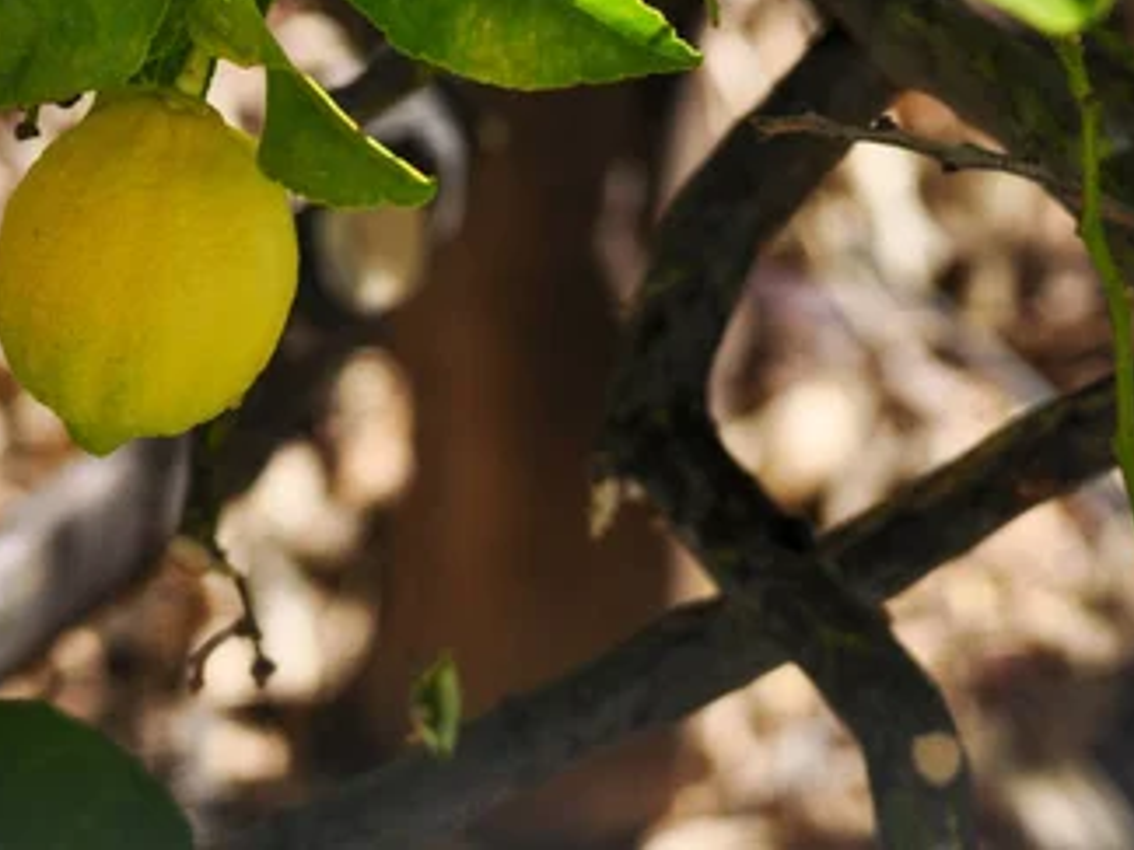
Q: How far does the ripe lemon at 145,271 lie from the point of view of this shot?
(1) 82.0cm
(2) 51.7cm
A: (1)
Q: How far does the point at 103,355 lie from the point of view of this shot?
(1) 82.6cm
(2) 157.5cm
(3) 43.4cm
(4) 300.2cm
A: (1)
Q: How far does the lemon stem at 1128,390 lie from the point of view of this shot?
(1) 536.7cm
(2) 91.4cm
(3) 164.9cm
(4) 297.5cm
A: (2)
